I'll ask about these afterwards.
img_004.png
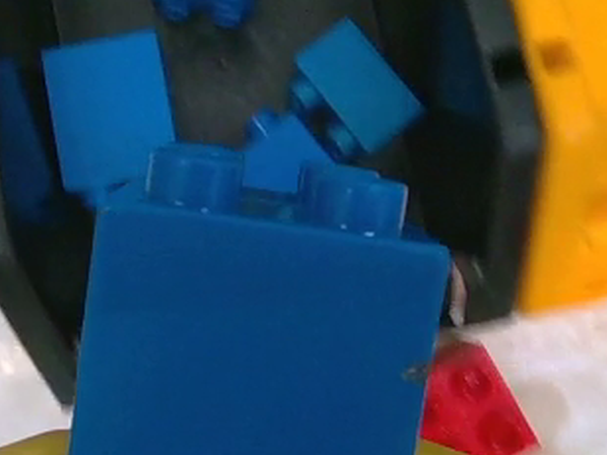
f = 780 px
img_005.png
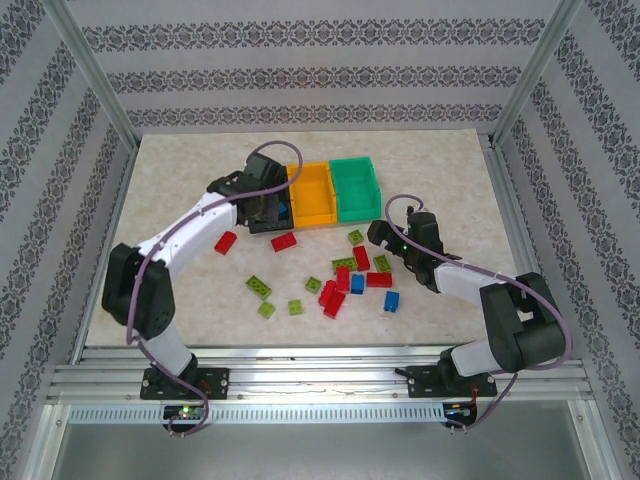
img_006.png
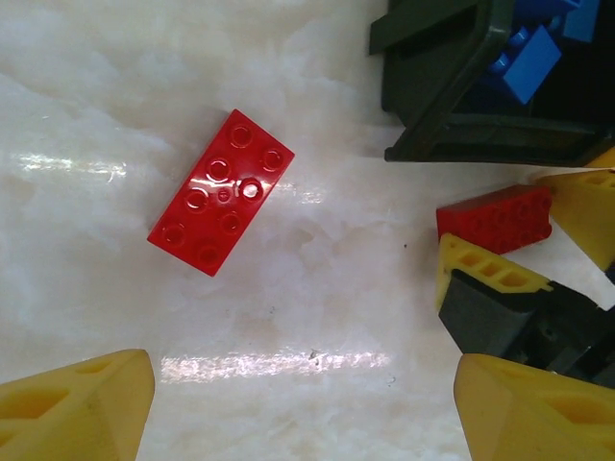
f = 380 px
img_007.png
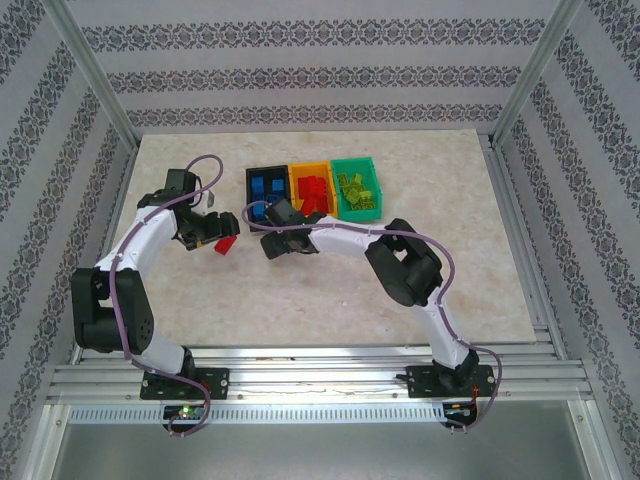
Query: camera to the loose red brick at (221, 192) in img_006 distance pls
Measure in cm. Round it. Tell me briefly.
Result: Depth: 15 centimeters.
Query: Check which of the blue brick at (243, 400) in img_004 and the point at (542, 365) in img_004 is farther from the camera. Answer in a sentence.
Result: The point at (542, 365) in img_004 lies farther out.
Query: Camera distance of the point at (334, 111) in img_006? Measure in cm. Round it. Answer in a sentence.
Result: It's roughly 18 centimeters from the lens.
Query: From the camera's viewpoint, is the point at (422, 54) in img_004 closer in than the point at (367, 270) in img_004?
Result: No
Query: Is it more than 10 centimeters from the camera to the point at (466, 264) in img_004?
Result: Yes
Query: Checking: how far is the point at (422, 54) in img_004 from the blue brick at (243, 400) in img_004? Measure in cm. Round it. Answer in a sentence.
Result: I get 15 centimeters.
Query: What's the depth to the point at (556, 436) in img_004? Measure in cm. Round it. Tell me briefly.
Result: Maybe 24 centimeters.
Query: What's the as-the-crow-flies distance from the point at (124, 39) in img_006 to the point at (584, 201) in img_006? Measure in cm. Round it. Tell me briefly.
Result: roughly 24 centimeters
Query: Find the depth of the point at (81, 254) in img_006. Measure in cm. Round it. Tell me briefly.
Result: 16 centimeters from the camera.
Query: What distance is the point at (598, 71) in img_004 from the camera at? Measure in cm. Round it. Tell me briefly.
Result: Depth: 24 centimeters.
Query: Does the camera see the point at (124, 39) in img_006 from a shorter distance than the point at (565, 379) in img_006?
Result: No
